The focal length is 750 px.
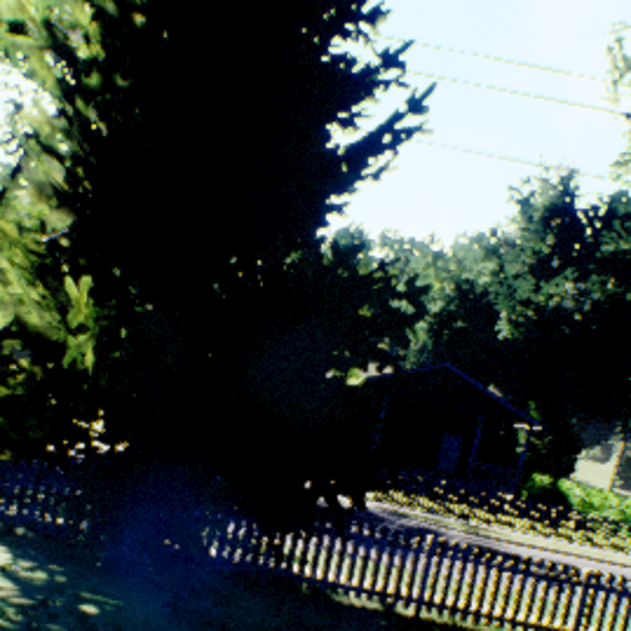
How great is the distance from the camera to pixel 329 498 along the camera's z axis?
9266mm

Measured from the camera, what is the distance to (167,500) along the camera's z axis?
8438mm

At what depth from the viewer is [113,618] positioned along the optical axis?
816cm

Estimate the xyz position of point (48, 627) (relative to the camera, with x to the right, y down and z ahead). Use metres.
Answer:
(-2.89, 3.37, 7.38)

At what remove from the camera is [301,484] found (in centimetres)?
949

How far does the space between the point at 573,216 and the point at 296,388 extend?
4920cm

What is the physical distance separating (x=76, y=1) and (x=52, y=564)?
7.20 m

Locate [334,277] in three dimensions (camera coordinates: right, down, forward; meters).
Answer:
(0.16, -0.33, 8.60)

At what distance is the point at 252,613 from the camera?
9619 millimetres

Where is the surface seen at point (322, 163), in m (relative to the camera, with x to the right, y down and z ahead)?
(0.02, -1.70, 9.48)

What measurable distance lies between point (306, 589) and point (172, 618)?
3335mm

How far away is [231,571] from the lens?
37.4ft

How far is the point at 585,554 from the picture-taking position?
79.9 ft

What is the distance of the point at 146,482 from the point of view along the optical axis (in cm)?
960

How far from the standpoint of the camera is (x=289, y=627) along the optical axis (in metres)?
9.35

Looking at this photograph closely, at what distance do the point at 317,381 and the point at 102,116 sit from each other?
4166 mm
